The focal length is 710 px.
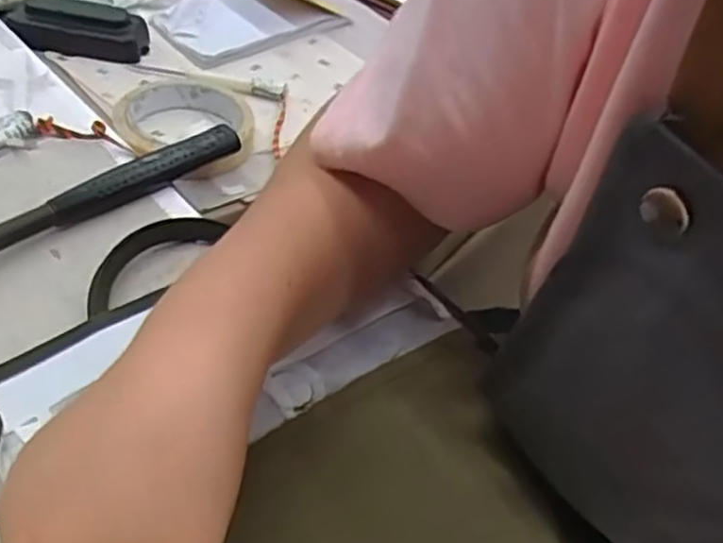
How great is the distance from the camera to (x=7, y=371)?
29.3 centimetres

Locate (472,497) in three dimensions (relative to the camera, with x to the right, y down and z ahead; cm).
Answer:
(4.6, 9.5, 29.7)

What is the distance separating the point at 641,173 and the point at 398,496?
0.16 m

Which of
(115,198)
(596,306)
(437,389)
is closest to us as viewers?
(596,306)

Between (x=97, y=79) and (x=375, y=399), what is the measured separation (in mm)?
369

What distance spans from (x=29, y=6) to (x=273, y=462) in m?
0.45

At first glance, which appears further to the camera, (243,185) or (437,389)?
(243,185)

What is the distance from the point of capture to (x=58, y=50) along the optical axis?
1.821 feet

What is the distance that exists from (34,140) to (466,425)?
1.035 feet

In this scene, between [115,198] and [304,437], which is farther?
[115,198]

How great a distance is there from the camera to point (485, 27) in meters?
0.24

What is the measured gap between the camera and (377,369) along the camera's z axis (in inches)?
13.11

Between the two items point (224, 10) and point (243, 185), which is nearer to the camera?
point (243, 185)

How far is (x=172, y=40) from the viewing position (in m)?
0.60

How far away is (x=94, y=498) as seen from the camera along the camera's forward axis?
7.57 inches

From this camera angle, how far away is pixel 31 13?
0.55 meters

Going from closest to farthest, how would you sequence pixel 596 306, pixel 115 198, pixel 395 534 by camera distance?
pixel 596 306, pixel 395 534, pixel 115 198

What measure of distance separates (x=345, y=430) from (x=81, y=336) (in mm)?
128

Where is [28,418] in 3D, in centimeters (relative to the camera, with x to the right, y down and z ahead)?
(-14.1, 6.2, 28.2)

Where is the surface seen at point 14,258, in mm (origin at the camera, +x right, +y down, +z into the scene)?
(-187, -7, 364)

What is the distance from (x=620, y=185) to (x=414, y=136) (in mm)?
86

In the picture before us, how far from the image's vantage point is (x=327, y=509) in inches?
10.93

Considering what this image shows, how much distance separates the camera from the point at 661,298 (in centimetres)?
21.0
